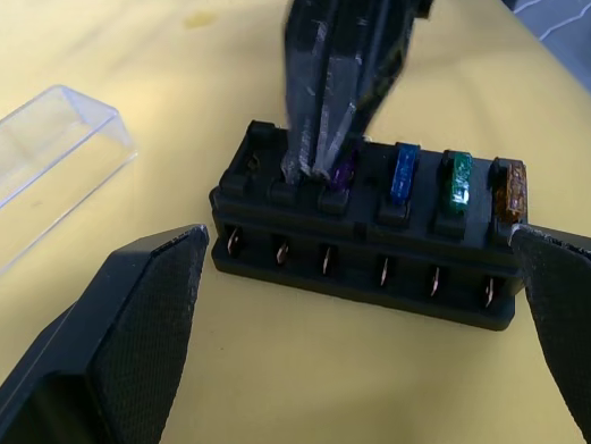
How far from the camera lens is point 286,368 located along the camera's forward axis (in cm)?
13.3

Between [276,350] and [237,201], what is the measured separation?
0.05m

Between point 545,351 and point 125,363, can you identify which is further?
point 545,351

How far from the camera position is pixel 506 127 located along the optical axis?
0.628 ft

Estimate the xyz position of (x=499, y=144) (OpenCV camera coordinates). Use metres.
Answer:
(0.087, -0.033, 0.185)

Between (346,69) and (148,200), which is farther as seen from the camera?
(148,200)

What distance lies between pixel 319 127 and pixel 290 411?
3.05 inches

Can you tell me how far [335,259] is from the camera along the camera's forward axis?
14.2cm

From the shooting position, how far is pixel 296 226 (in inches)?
5.30

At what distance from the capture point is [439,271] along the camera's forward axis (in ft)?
0.43

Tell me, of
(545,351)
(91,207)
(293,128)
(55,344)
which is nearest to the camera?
(55,344)

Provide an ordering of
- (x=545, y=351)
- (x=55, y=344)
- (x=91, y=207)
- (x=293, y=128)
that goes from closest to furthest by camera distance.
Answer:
(x=55, y=344), (x=545, y=351), (x=293, y=128), (x=91, y=207)

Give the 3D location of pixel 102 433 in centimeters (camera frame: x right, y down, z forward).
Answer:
(-2.7, 3.0, 6.5)

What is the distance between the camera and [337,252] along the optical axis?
139 mm

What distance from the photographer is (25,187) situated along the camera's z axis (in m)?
0.18

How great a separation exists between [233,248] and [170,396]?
0.230ft

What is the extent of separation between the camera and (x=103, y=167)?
18.2 centimetres

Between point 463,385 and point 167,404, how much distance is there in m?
0.09

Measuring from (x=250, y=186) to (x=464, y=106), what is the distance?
0.12m

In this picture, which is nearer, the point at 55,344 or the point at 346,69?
the point at 55,344

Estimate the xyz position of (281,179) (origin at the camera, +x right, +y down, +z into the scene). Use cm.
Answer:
(-0.4, -1.3, 13.7)

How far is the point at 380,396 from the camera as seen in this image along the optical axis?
0.13 m

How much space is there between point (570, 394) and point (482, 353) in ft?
0.18
